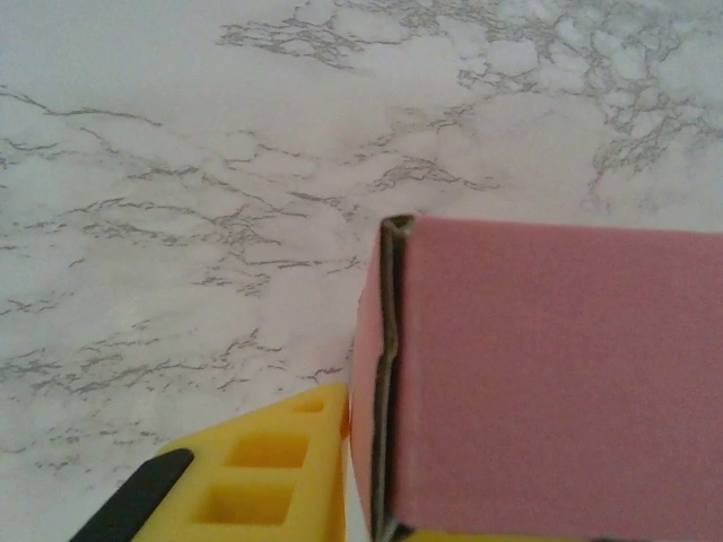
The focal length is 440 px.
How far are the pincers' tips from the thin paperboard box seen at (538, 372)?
4.9 centimetres
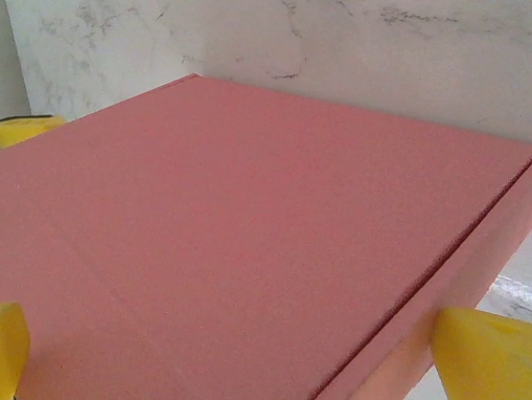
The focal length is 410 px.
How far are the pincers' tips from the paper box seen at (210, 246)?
2.9 centimetres
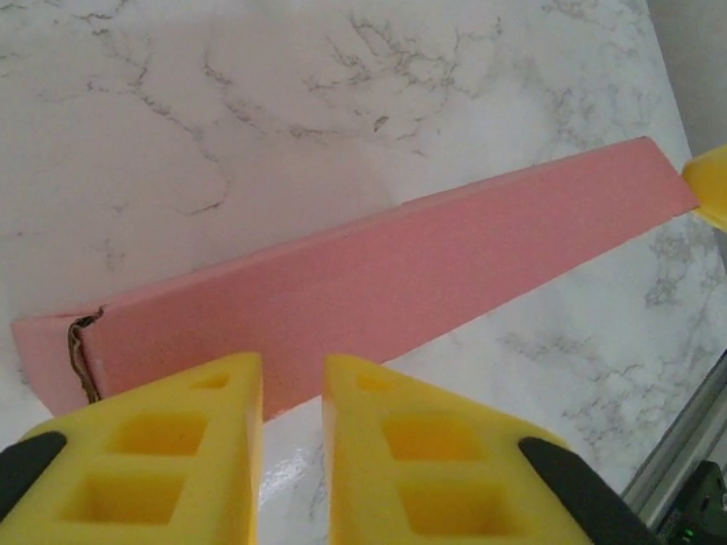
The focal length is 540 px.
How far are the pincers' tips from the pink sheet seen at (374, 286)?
2.9 centimetres
